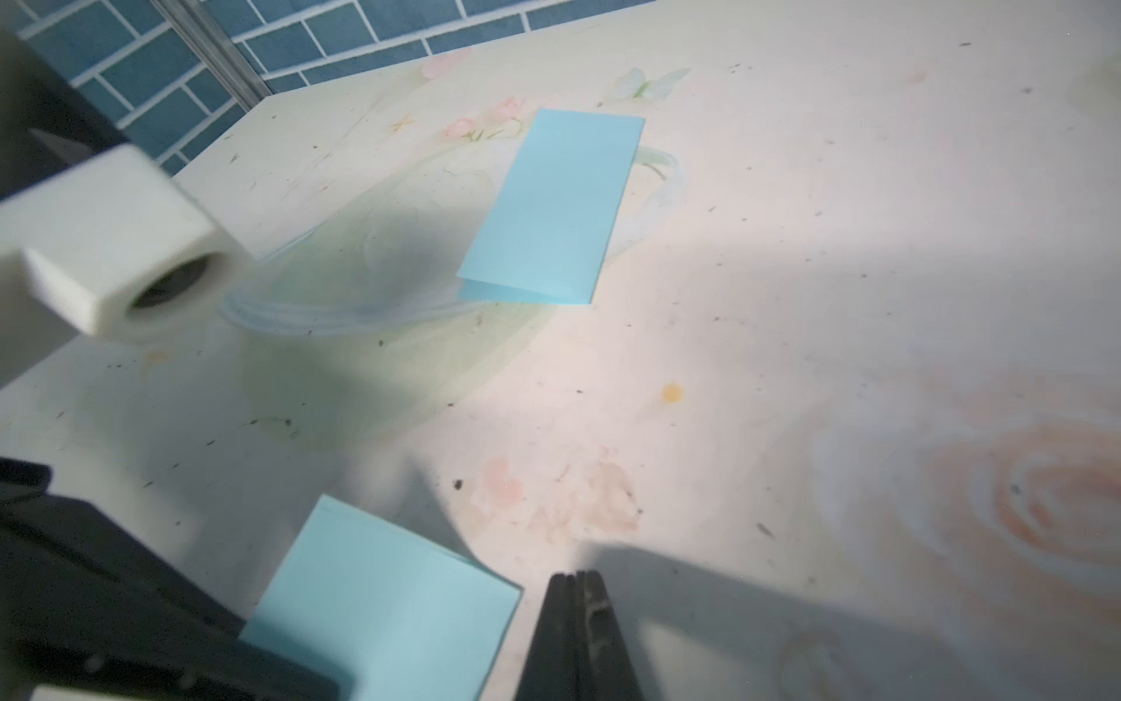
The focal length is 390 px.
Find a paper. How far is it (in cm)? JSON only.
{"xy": [535, 256], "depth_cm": 16.5}
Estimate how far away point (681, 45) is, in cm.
24.4
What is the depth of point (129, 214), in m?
0.08
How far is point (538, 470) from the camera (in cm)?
12.3
